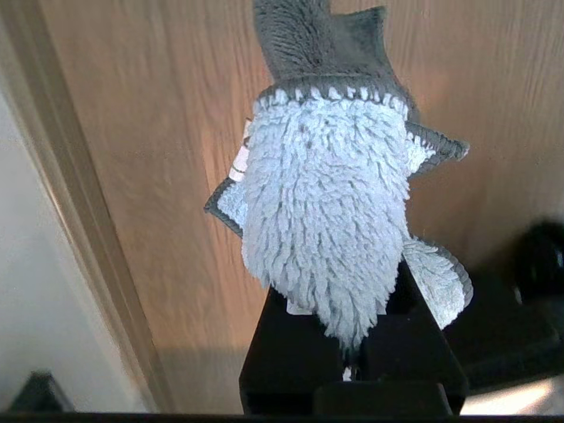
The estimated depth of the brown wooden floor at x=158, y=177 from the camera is 47.8 cm.
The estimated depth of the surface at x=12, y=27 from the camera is 34.7 cm.
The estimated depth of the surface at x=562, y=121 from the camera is 42.2 cm.
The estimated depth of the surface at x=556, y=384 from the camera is 29.7 cm.
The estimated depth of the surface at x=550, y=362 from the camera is 30.6 cm.
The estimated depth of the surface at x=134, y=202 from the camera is 50.2 cm.
